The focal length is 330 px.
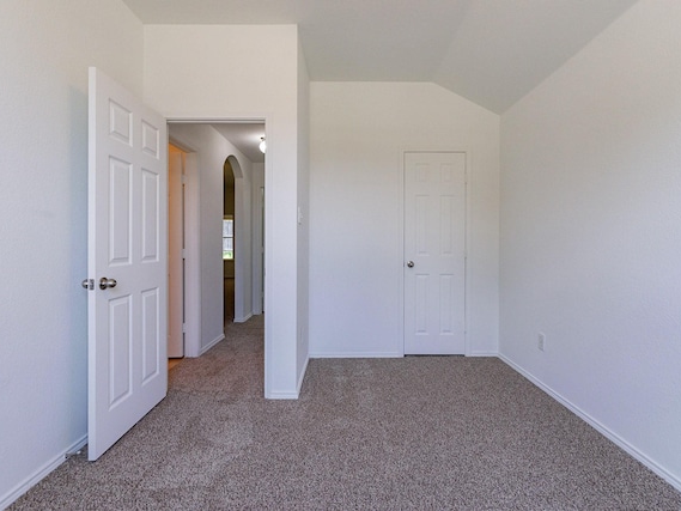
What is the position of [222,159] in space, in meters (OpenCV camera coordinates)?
(-1.37, -1.11, 3.79)

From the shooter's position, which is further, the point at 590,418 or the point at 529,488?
the point at 590,418

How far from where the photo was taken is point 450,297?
3154mm

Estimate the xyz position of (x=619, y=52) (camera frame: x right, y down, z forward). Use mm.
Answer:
(1524, -1112, 1768)

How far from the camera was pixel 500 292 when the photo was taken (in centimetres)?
309

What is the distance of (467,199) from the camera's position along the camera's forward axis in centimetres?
310

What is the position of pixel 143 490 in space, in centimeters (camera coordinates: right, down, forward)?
(-87, 103, 144)

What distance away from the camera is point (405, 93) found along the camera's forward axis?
10.1 ft

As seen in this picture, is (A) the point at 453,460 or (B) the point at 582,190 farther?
(B) the point at 582,190

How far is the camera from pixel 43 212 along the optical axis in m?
1.52

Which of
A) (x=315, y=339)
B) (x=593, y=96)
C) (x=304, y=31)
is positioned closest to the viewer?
(x=593, y=96)

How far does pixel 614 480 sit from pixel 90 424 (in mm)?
2488

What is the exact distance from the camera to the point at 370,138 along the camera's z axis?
10.1 feet

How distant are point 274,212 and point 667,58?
7.28 feet

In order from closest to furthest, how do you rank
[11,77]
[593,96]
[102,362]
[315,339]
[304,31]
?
[11,77] < [102,362] < [593,96] < [304,31] < [315,339]

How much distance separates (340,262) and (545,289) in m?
1.67

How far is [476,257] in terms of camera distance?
3117 mm

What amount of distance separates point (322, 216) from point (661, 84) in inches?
91.4

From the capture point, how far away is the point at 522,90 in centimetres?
261

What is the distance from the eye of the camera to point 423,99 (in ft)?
10.1

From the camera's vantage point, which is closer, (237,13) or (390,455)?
(390,455)

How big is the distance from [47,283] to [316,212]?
1.97m

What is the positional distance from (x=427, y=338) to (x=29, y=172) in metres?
3.03
